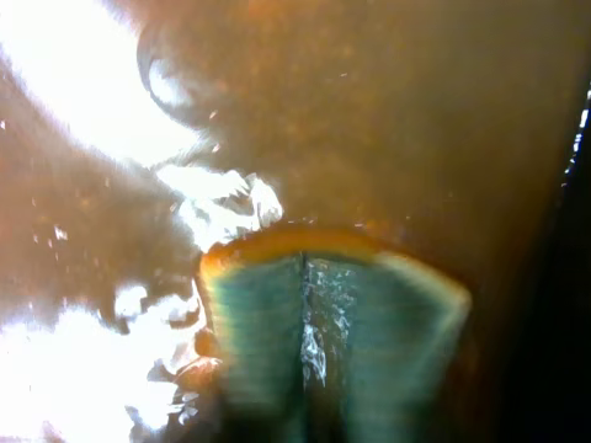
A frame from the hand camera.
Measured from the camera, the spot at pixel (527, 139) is 8.7 centimeters away.
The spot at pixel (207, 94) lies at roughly 9.1 centimeters from the camera.
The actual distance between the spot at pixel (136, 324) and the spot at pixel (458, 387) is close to 8.0 centimeters.
